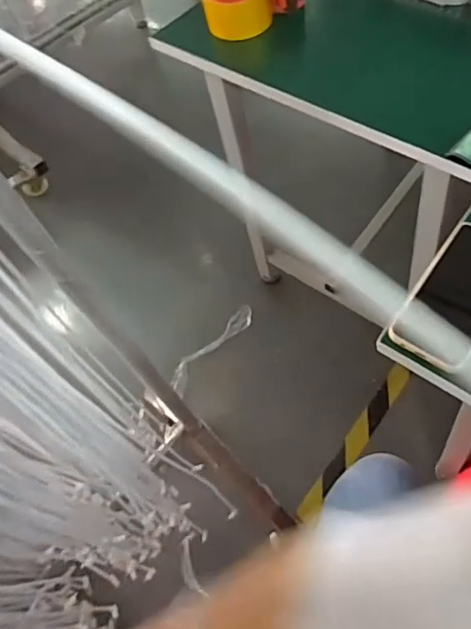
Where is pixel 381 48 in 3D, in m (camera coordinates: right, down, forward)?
(0.240, -0.439, 0.818)

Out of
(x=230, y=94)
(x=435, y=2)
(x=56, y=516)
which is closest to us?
(x=56, y=516)

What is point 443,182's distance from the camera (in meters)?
0.757

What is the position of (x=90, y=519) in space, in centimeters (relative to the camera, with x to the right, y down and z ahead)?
(-18.8, 27.1, 79.3)

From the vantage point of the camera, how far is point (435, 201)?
78.1 cm

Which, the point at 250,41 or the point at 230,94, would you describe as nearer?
the point at 250,41

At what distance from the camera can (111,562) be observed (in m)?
0.862

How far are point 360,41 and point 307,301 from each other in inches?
26.25

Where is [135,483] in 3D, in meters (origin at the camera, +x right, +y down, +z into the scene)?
(-0.144, 0.250, 0.874)

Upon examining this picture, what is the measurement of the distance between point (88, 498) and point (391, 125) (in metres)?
0.717

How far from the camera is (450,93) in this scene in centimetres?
78.8

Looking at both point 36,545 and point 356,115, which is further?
point 356,115

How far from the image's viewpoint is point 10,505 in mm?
603

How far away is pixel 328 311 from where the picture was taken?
4.360 ft

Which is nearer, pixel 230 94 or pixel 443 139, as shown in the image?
pixel 443 139

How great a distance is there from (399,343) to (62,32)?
1.676 m

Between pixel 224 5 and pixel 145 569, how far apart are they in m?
0.914

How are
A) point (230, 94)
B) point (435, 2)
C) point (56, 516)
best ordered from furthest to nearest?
point (230, 94) → point (435, 2) → point (56, 516)

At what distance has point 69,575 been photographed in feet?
3.074

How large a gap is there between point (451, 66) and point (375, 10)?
15.6 cm

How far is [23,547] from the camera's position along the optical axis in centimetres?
71.2

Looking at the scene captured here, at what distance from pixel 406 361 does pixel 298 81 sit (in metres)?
0.556

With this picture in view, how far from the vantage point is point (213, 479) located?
102.0 cm
